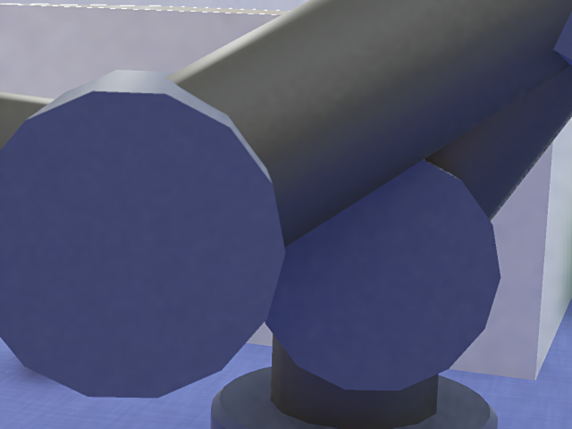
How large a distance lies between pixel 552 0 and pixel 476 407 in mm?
205

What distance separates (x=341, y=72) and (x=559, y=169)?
35.9 cm

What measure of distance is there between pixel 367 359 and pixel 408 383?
22 mm

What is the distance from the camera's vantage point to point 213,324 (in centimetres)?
41.3

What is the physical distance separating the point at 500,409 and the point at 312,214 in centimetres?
27.9

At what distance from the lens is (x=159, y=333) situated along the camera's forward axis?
412 millimetres

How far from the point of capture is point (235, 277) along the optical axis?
410mm

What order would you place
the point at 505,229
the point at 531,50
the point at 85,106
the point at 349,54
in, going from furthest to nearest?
the point at 505,229 → the point at 531,50 → the point at 349,54 → the point at 85,106

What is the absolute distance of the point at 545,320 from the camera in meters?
0.780

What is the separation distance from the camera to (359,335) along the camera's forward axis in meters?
0.527

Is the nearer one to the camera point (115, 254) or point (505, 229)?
point (115, 254)

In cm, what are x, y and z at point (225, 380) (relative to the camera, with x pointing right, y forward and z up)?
(-3.7, 73.0, -10.1)

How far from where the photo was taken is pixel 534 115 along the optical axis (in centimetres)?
53.7

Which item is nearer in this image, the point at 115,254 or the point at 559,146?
the point at 115,254

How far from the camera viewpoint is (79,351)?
0.411 metres

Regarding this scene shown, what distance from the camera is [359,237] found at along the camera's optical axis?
519 millimetres

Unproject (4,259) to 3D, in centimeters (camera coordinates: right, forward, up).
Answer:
(-9.5, 40.3, -1.5)

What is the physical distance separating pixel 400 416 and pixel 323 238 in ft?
0.327

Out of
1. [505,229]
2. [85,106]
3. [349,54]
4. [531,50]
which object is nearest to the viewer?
[85,106]

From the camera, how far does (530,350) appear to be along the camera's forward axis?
2.458 feet

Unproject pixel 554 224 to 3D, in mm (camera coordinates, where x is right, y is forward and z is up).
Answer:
(175, 780, -7)

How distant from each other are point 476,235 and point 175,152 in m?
0.174
